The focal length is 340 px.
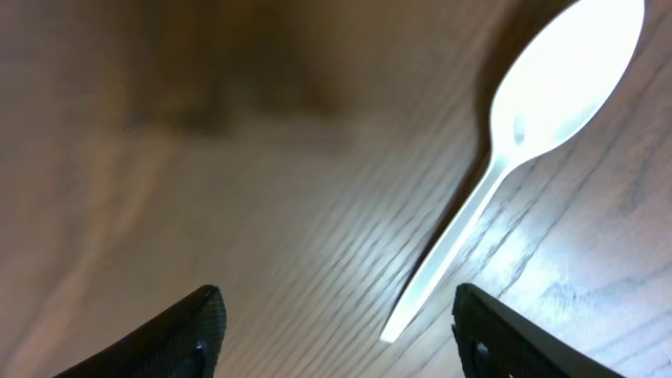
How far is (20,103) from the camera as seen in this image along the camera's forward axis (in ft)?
0.45

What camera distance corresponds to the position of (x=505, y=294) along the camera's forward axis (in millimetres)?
159

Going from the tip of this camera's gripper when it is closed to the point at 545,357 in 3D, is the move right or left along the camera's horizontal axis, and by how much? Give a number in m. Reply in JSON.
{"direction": "right", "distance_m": 0.037}

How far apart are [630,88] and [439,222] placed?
0.285 feet

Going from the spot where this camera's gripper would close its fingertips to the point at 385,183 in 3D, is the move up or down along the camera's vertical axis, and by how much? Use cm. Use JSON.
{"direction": "up", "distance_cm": 3.7}

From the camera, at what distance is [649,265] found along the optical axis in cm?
15.2

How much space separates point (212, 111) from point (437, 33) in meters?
0.09

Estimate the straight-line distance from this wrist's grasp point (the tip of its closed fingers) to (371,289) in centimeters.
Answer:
7.0

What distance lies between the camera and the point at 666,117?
0.13m

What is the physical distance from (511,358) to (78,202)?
0.17m

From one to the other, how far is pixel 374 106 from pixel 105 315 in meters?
0.17

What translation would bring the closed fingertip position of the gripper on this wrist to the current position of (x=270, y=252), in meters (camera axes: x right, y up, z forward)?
(-0.028, 0.005, 0.061)

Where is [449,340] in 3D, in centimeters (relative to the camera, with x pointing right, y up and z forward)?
(5.8, -7.6, 16.9)

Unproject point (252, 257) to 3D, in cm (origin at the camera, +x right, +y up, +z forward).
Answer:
(-3.7, -3.2, 15.7)

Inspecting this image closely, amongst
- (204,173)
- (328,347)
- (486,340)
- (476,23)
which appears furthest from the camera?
(328,347)

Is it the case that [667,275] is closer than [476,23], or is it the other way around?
[476,23]

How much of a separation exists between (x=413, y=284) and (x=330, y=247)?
43 millimetres

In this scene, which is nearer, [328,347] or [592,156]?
[592,156]

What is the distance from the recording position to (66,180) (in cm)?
14.8

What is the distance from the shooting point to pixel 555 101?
126 mm

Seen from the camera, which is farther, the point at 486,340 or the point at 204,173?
the point at 204,173

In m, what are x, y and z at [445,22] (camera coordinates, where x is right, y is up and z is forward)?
(0.041, 0.060, 0.123)

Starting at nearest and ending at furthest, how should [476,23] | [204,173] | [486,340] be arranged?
1. [486,340]
2. [476,23]
3. [204,173]

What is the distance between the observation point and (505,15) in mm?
121

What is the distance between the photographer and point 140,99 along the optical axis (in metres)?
0.14

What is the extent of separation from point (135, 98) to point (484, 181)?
0.478 feet

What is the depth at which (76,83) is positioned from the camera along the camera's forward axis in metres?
0.13
